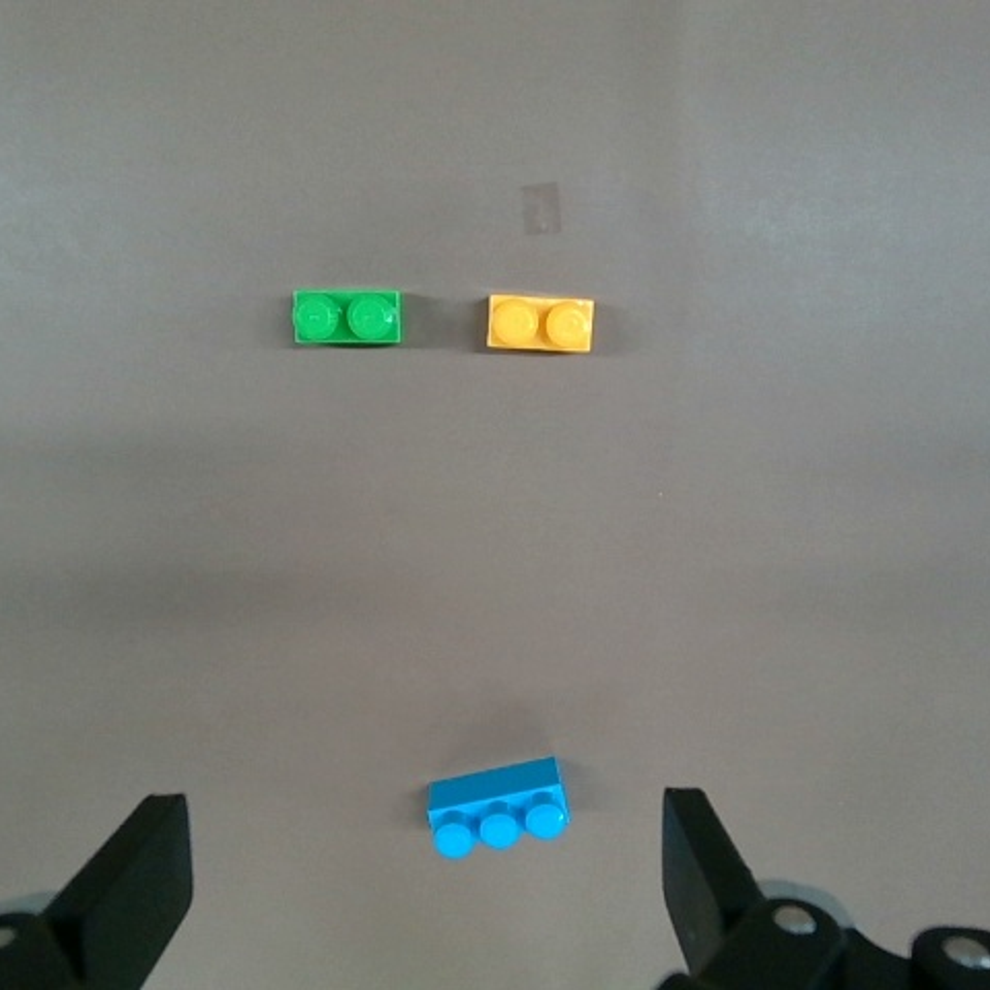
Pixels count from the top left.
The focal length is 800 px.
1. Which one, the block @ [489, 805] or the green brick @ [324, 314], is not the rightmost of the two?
The green brick.
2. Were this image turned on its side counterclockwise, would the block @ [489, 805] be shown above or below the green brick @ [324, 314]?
Above.
